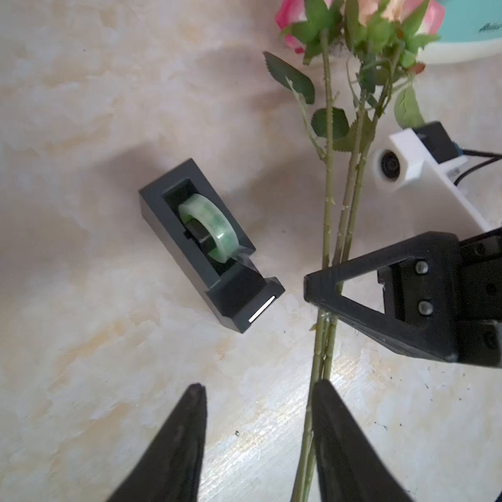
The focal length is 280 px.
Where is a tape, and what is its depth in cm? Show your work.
Location: (208, 221)
Opposite edges: (188, 198), (235, 257)
Size in the image = √((235 - 188)² + (257 - 198)²) = 75 px
Physical size ≈ 4.8 cm
Depth = focal length × physical size / size in the image = 280 × 4.8 / 75 = 17.9 cm
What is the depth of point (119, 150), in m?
0.237
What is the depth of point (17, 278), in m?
0.197
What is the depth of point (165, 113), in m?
0.256
